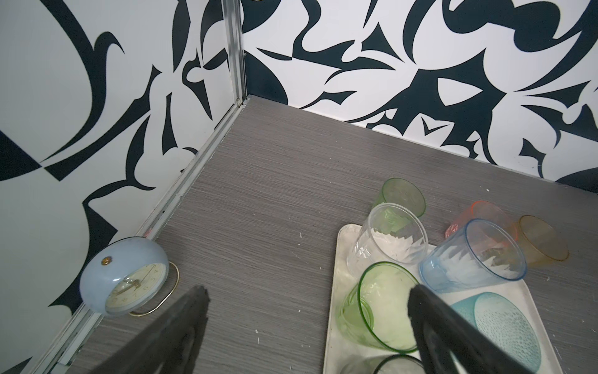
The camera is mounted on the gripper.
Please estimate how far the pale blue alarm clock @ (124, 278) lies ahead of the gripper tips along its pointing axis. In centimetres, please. 11.0 cm in the pointing direction.
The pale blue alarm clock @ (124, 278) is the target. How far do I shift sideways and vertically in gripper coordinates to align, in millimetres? Go 215 mm left and 122 mm down.
